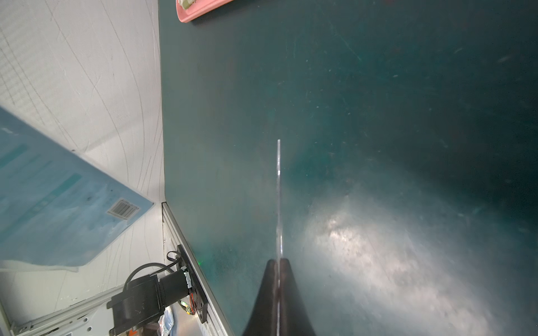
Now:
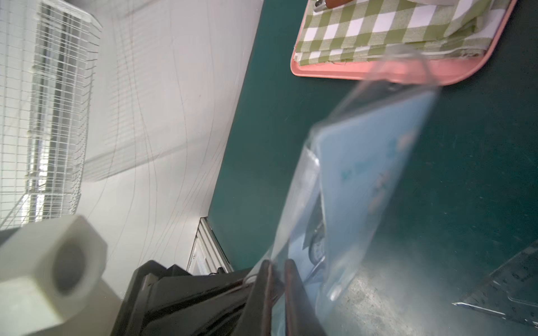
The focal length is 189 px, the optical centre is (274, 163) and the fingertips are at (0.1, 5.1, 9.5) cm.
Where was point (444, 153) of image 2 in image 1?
[289, 66]
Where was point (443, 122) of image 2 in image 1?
[285, 29]
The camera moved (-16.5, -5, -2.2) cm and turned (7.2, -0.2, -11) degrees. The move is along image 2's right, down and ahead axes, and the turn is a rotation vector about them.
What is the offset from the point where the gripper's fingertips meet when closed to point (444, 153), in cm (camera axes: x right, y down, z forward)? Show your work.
Match in image 1: (289, 66)
Lens distortion: small
Corrected for the turn = (289, 66) rotated by (-7.2, 0.2, 11) degrees = (304, 99)
Shift in x = 304 - 444 = -140 px
Pixels from centre = 304 - 274 = 30 px
Depth = (focal length * move right - pixels from centre * move ahead) / shift = (189 * (-16.5) - 30 * (-2.2)) / (-140) = (-3118.5 - (-66)) / (-140) = -3052.5 / (-140) = 21.8 cm
Right of the camera = (x - centre x) * depth / focal length = (444 - 274) * 21.8 / 189 = 19.6 cm
Down from the camera = (y - centre y) * depth / focal length = (153 - 163) * 21.8 / 189 = -1.2 cm
From the fingertips = (right, down, depth) - fingertips = (19.6, -1.2, 21.8) - (0.1, 5.1, 9.5) = (19.5, -6.3, 12.3) cm
Would the fingertips close on that exact spot? no
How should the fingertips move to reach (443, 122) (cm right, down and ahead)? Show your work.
Match in image 1: (285, 29)
Lens distortion: small
Corrected for the turn = (285, 29) rotated by (-7.2, 0.2, 11) degrees = (306, 66)
Shift in x = 306 - 443 = -137 px
Pixels from centre = 306 - 274 = 32 px
Depth = (focal length * move right - pixels from centre * move ahead) / shift = (189 * (-16.5) - 32 * (-2.2)) / (-137) = (-3118.5 - (-70.4)) / (-137) = -3048.1 / (-137) = 22.2 cm
Right of the camera: about 19.8 cm
Down from the camera: about -4.5 cm
From the fingertips = (right, down, depth) - fingertips = (19.8, -4.5, 22.2) - (0.1, 5.1, 9.5) = (19.7, -9.6, 12.7) cm
Would the fingertips close on that exact spot? no
